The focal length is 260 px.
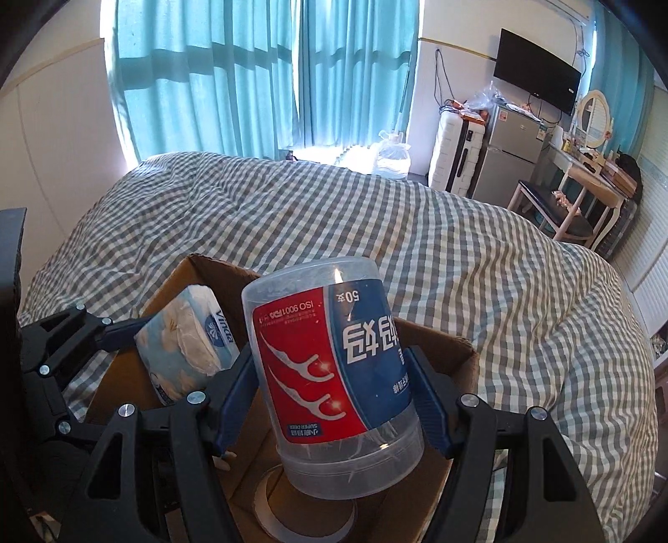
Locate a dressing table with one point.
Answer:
(585, 167)

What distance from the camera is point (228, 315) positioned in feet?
0.779

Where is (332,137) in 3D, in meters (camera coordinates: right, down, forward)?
(-0.007, -1.251, 2.004)

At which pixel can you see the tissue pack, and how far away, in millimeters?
[184, 346], 113 millimeters

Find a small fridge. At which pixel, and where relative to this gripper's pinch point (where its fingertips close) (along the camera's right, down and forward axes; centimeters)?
(509, 154), offset (115.6, -86.3, 112.0)

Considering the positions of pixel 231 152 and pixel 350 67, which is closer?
pixel 231 152

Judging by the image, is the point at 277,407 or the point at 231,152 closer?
the point at 277,407

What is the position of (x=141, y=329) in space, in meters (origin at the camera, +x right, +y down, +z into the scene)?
(-0.120, 0.031, 0.127)

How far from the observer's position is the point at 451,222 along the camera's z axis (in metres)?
0.341

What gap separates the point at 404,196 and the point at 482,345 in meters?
0.276

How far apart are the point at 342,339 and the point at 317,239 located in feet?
0.888

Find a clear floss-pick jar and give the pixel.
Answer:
(330, 358)

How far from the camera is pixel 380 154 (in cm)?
138.8

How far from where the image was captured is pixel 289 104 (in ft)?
5.407

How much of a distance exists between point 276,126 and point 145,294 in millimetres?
1724

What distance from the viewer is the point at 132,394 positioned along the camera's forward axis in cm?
14.2

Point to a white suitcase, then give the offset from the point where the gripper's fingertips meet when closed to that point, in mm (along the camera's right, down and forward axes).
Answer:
[454,150], offset (774, -868, 1237)

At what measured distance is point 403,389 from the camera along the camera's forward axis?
0.087 meters

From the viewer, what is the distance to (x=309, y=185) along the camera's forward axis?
41.5 centimetres

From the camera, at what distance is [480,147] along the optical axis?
1.289m

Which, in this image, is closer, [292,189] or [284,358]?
[284,358]

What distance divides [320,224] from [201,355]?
0.901 ft
